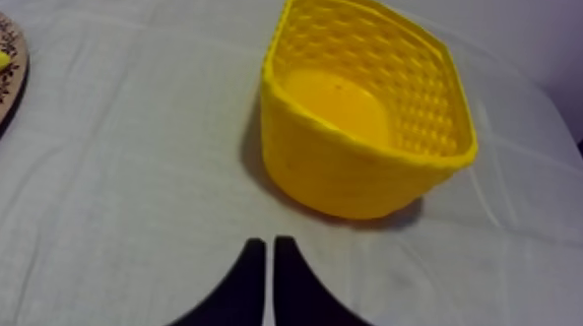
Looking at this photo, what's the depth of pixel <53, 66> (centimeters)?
I'd estimate 32.4 cm.
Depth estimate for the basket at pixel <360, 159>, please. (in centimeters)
I'd estimate 26.4 cm.
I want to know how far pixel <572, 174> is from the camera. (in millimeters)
It's 566 mm away.
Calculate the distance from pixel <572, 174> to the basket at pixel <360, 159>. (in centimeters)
The distance is about 54.0 cm.
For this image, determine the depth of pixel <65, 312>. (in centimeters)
Around 21.2 cm.
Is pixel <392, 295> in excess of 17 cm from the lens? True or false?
true
